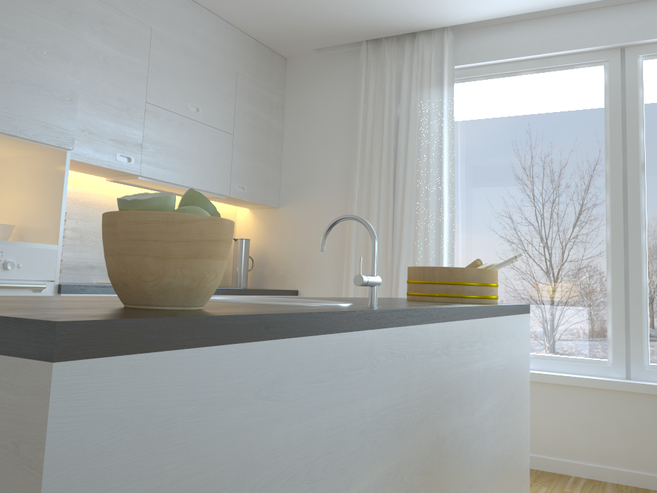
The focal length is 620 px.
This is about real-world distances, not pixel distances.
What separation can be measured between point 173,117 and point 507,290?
2.28m

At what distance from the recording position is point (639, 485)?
3376 millimetres

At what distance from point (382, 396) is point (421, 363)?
23 cm

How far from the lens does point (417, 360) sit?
1.50m

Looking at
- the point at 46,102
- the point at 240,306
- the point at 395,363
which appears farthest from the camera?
the point at 46,102

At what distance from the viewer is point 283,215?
15.0 feet

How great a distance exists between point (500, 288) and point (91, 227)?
8.17ft

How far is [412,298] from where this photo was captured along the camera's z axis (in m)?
2.57

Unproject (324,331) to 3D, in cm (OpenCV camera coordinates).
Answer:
(-1, 15, 109)

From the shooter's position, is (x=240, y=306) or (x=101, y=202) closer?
(x=240, y=306)

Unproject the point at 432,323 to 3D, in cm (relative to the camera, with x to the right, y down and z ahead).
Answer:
(26, 19, 159)

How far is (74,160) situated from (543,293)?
8.99ft

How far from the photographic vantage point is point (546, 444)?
362 cm

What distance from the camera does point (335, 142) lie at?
4.42 metres

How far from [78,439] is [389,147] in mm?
3659

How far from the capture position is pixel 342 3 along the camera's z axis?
12.1ft

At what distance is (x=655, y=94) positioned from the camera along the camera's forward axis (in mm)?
3540

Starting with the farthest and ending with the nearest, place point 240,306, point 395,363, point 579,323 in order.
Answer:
point 579,323
point 395,363
point 240,306

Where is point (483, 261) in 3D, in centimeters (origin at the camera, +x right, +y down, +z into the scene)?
(98, 9, 395)

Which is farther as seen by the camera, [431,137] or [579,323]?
[431,137]

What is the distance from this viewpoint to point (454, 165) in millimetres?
3967

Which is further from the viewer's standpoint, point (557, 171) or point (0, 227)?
point (557, 171)

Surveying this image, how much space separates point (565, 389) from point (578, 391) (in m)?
0.07
